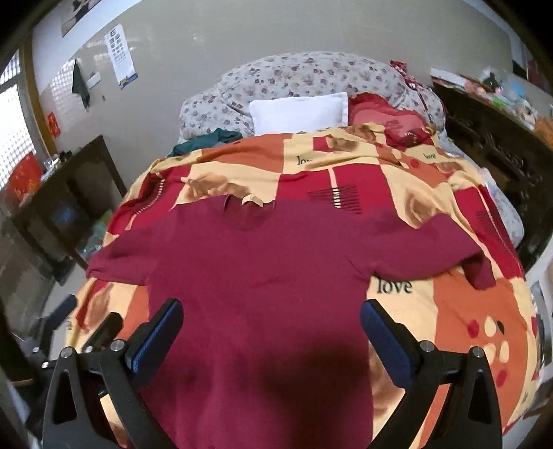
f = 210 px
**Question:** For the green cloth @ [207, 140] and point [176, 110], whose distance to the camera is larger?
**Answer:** Probably point [176, 110].

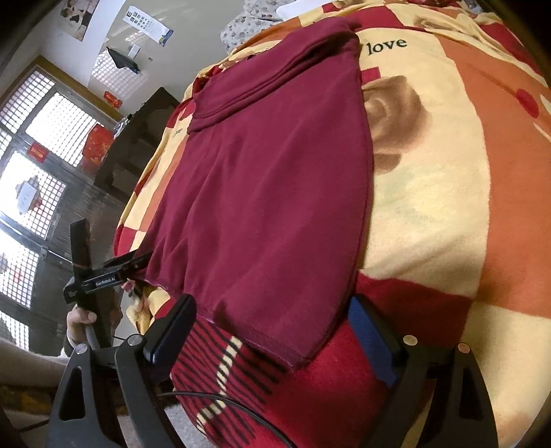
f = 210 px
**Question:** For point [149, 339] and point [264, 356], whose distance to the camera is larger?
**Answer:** Probably point [264, 356].

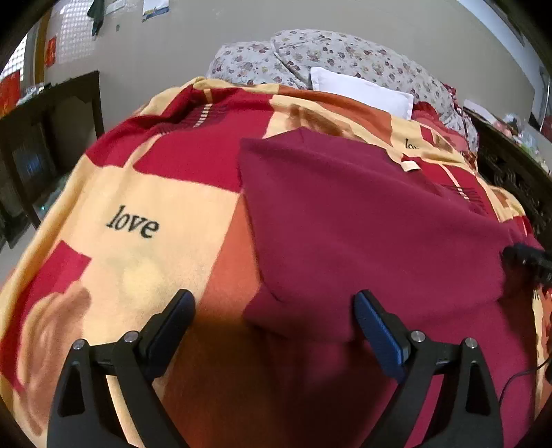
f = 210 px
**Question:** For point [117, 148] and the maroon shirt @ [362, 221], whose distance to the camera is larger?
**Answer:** Probably point [117, 148].

